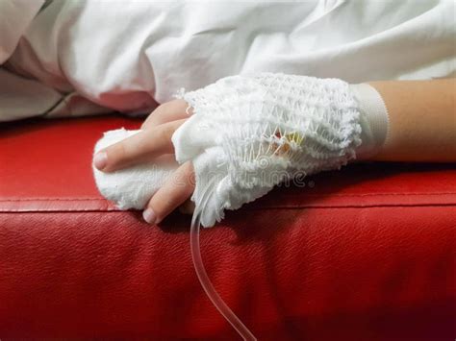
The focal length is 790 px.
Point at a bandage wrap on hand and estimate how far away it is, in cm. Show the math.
Position in the image: (265, 134)
Edge pixels: (178, 161), (357, 104)
Size in pixels = sqrt((357 - 178)^2 + (161 - 104)^2) = 188 px
True size ≈ 10.0 cm
Distance = focal length * true size / size in pixels = 790 * 10.0 / 188 = 42.0 cm
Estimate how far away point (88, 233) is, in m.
0.423
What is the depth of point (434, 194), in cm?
43.6
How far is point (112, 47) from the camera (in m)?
0.501
